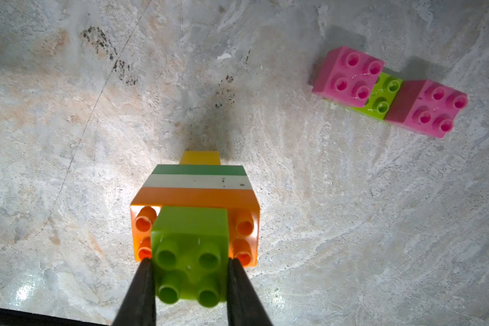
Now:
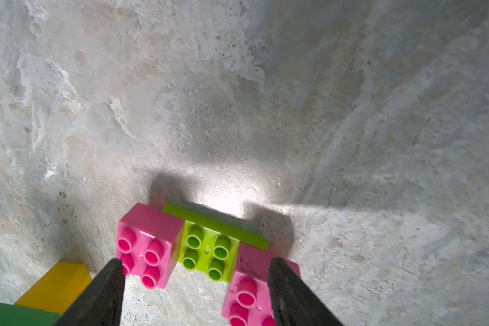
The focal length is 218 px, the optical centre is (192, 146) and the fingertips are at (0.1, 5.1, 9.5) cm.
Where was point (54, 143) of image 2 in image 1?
[246, 28]
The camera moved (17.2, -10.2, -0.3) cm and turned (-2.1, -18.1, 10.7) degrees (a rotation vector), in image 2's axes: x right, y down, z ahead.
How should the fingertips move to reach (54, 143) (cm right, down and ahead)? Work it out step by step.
Match in image 1: (246, 28)
Lens distortion: small
Without the rotation = (246, 28) rotated by (2.1, 18.1, -10.7) degrees = (301, -15)
Disparity in x = 301 − 54 = 247 px
Pixels from centre = 301 − 192 = 109 px
Depth = (focal length × move right − pixels from centre × move ahead) ÷ disparity = (218 × 17.2 − 109 × (-0.3)) ÷ 247 = (3749.6 − (-32.7)) ÷ 247 = 3782.3 ÷ 247 = 15.3 cm
Right of the camera = (x − centre x) × depth ÷ focal length = (54 − 192) × 15.3 ÷ 218 = -9.7 cm
Down from the camera = (y − centre y) × depth ÷ focal length = (143 − 146) × 15.3 ÷ 218 = -0.2 cm
From the fingertips = (right, down, depth) − fingertips = (-9.7, -0.2, 15.3) − (0.1, 5.1, 9.5) = (-9.8, -5.3, 5.8) cm
Between the fingers? no
